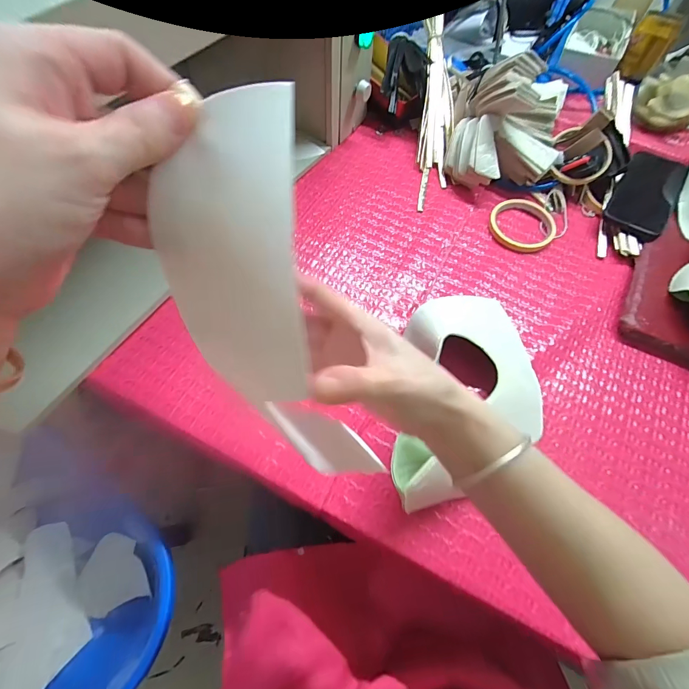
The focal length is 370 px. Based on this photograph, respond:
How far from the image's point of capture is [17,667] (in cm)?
51.8

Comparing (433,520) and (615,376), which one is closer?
(433,520)

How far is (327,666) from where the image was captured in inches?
14.96

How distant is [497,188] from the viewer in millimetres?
577

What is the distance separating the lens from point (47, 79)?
4.24 inches

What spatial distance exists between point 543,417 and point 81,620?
0.706 metres

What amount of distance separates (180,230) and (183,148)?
0.101 feet

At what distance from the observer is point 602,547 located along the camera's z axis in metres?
0.209

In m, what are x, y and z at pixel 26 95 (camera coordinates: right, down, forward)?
(-0.088, -0.069, 0.102)

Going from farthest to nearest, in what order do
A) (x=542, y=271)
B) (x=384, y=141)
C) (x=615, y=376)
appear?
1. (x=384, y=141)
2. (x=542, y=271)
3. (x=615, y=376)

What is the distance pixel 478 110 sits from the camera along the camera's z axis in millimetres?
542

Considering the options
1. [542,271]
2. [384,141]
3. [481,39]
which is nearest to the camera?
[542,271]

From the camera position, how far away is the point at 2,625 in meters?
0.534

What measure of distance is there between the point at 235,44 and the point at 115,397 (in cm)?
54.1

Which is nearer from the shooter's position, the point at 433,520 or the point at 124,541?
the point at 433,520

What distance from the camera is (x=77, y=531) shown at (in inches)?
22.27

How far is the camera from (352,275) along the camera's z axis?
48.1cm

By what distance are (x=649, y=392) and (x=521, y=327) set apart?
0.504ft

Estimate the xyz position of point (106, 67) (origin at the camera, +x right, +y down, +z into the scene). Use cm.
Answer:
(-8.0, -9.3, 12.4)

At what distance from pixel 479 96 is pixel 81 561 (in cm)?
91.6

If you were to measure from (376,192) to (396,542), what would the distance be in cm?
46.7

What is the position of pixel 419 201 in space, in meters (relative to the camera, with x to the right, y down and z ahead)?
(0.112, -0.213, 0.551)

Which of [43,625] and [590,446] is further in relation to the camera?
[43,625]
